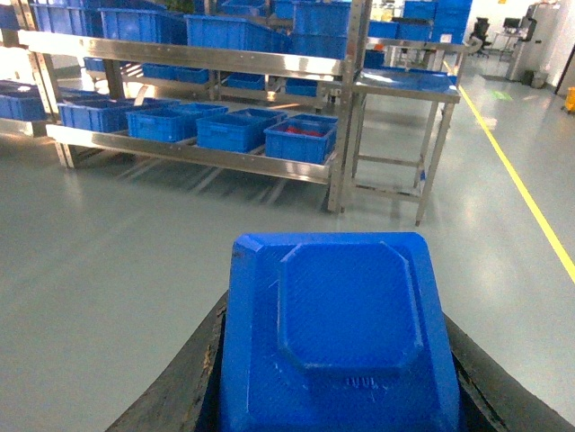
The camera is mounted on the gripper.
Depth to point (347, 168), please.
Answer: 84.6 in.
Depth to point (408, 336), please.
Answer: 2.6 in.
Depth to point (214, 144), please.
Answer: 84.9 in.
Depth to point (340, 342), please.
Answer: 2.6 in.
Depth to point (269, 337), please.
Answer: 2.7 in.
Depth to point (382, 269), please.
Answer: 2.9 in.
